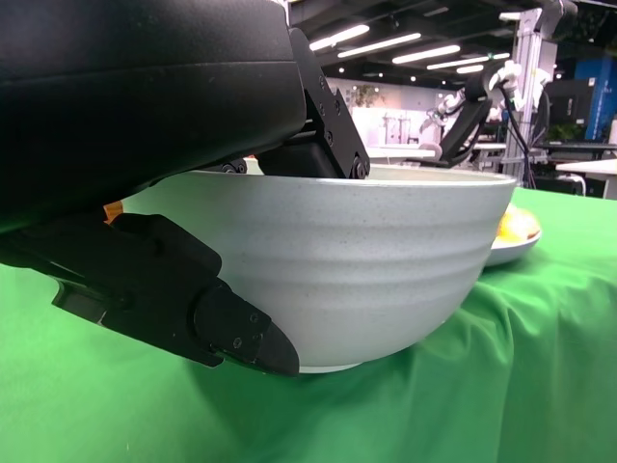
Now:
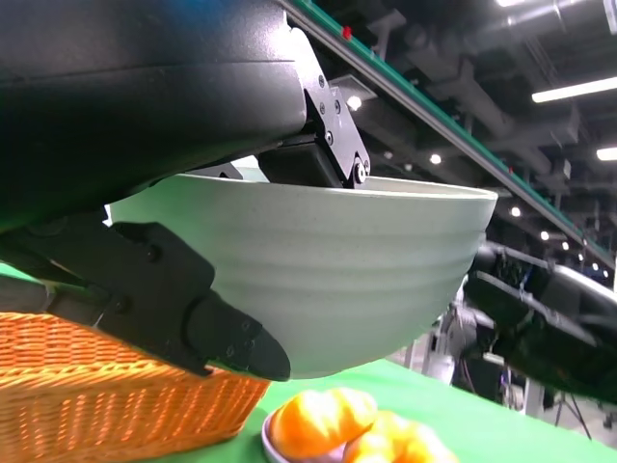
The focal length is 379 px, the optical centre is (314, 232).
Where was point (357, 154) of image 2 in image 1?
moved
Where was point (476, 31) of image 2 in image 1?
out of view
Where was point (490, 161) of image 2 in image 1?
out of view
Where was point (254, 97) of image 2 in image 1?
moved
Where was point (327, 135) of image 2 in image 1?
moved
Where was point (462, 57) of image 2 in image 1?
out of view
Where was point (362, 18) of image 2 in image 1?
out of view
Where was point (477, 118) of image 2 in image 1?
out of view
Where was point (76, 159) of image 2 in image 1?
on the gripper
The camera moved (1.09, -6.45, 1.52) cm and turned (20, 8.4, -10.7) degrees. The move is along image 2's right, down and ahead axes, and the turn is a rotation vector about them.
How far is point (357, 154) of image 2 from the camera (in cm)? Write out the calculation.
In image 1: it moved, so can't triangulate
Depth by eye ≈ 16.5 cm
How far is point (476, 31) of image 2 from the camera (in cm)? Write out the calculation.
In image 1: out of view, so can't triangulate
Depth by eye ≈ 332.5 cm
